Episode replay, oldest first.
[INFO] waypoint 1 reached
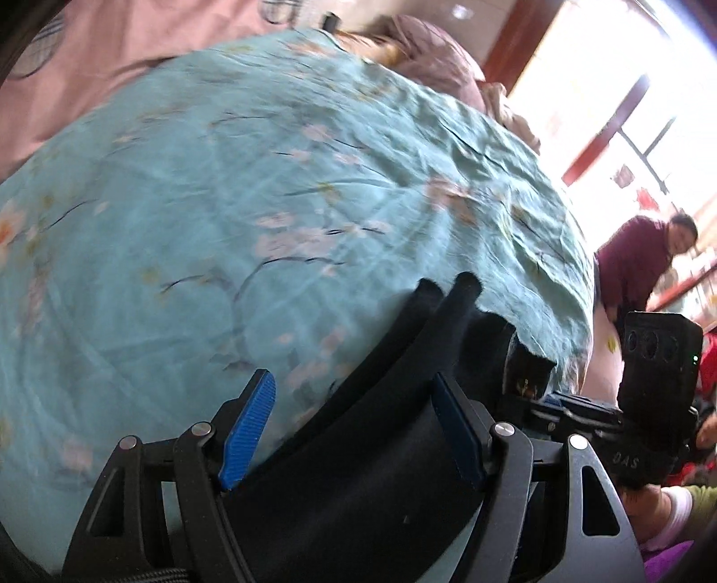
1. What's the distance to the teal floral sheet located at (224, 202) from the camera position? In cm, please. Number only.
18.3
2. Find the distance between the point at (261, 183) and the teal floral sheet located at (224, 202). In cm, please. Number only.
3.3
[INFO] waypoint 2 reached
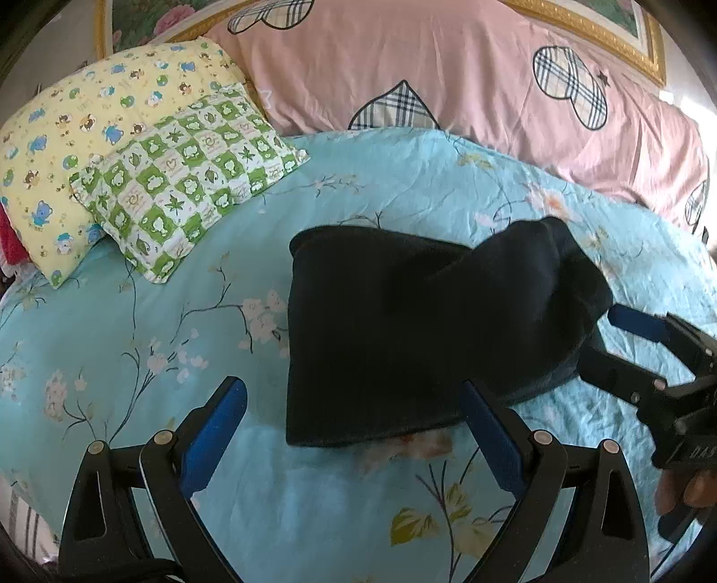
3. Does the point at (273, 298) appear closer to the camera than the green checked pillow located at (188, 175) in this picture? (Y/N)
Y.
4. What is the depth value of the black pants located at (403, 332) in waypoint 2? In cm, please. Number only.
15.5
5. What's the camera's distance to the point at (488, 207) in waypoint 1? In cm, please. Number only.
22.1
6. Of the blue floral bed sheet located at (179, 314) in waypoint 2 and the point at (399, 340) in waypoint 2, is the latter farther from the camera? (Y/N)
N.
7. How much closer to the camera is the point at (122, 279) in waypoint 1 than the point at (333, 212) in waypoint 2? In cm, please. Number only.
20.1
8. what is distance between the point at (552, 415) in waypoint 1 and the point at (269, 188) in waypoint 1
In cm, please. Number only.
25.6
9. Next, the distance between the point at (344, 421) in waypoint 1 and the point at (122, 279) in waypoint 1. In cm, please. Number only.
17.7
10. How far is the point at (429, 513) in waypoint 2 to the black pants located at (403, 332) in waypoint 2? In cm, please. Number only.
11.6
